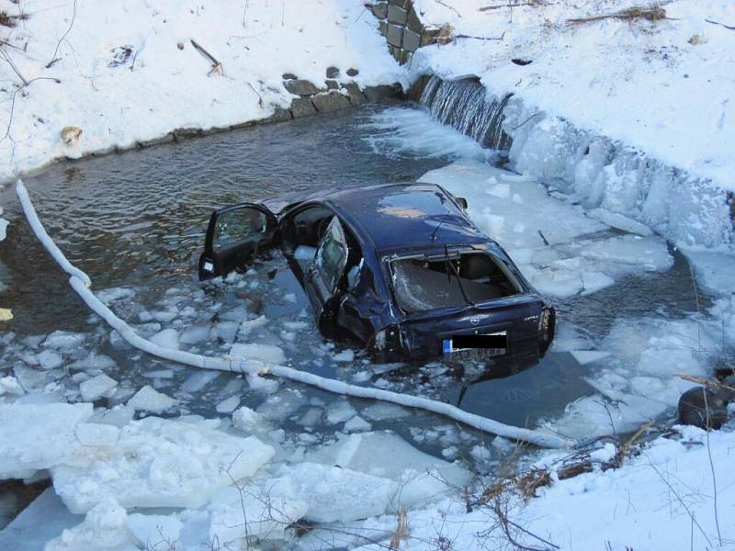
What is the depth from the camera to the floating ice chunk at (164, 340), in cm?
730.5
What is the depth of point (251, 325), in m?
7.473
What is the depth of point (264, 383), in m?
6.535
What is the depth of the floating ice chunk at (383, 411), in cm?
616.8
